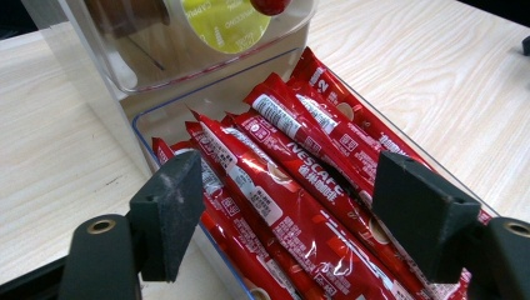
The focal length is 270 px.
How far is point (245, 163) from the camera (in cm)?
12.0
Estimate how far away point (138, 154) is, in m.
0.153
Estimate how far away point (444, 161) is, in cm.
23.6
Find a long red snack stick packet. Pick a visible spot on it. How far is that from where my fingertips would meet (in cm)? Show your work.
Where the fingertips would meet: pixel (288, 168), depth: about 11.4 cm
Long red snack stick packet: pixel (348, 271), depth: about 10.7 cm
Ahead = object depth - fingertip depth = 10.7 - 11.4 = -0.7 cm
Right of the fingertips: about 2.3 cm
Down from the fingertips: about 4.1 cm
Distance = sqrt(ahead^2 + right^2 + down^2) = sqrt((-0.7)^2 + 2.3^2 + 4.1^2) = 4.8 cm
